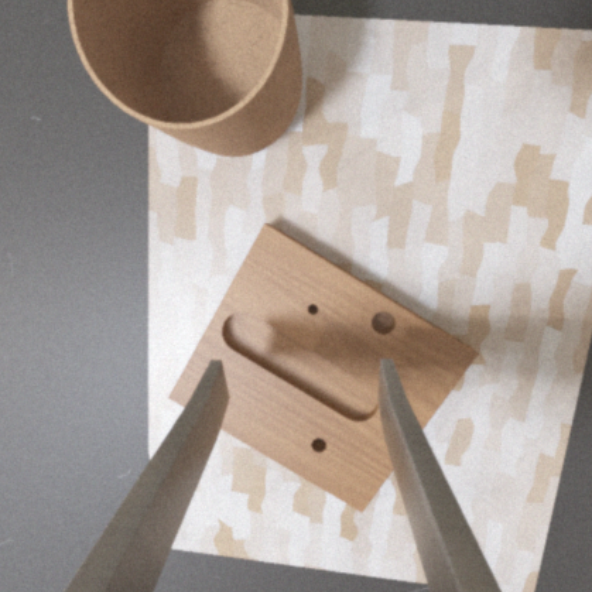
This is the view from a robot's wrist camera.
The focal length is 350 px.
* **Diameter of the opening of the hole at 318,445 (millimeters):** 8 mm
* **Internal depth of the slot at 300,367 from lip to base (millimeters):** 6 mm
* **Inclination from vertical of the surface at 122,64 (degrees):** 2 degrees
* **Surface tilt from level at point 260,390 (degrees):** 0 degrees
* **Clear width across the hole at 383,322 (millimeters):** 12 mm
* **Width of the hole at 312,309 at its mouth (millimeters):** 5 mm
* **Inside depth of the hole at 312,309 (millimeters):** 9 mm
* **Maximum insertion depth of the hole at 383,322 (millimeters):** 8 mm
